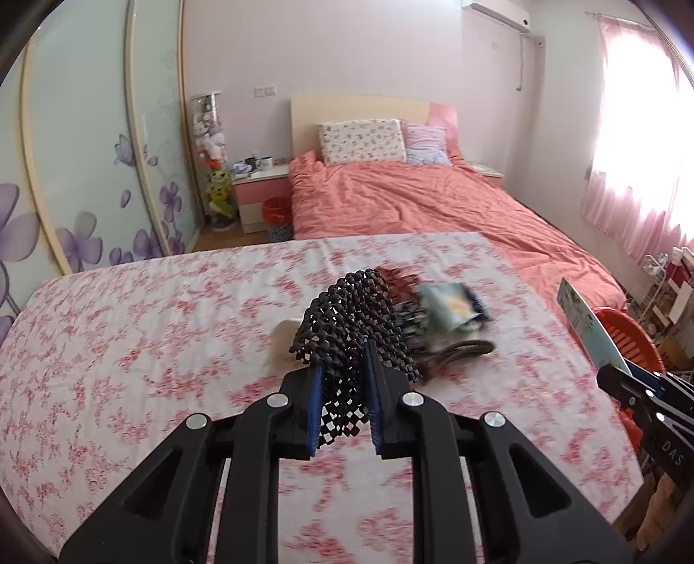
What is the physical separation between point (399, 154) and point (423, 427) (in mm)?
2160

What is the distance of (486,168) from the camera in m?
2.199

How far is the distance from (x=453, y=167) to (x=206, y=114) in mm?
1994

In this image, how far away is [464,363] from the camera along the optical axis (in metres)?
0.273

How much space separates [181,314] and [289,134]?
80.55 inches

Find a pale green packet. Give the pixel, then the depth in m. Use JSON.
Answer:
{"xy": [451, 308], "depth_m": 0.270}

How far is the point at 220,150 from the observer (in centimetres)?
171.8

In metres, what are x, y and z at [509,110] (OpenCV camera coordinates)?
(1.798, -1.897, 2.058)

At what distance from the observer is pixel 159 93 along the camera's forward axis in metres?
1.104

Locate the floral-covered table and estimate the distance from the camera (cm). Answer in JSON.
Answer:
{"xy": [130, 347], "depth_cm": 27.0}

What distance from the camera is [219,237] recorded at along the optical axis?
197.6 centimetres

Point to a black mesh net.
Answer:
(354, 321)

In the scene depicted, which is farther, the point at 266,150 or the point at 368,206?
the point at 266,150

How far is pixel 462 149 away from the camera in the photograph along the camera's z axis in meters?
2.294

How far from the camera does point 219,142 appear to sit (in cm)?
168.6

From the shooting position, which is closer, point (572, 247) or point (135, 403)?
point (135, 403)

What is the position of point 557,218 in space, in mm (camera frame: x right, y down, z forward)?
(2282, -706, 2145)

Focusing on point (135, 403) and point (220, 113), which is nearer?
point (135, 403)

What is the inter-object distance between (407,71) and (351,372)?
2537 mm

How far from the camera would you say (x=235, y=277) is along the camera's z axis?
0.392 metres
